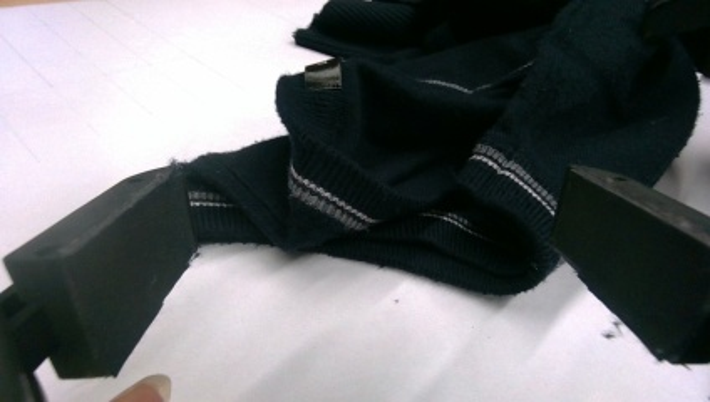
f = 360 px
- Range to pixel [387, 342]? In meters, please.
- 0.129 meters
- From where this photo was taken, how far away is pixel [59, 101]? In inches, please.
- 8.3 inches
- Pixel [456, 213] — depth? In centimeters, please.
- 15.6 centimeters
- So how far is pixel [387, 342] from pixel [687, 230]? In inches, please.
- 3.7 inches
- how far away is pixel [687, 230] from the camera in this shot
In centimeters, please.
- 6.1 centimeters
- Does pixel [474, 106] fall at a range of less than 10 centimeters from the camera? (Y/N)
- N
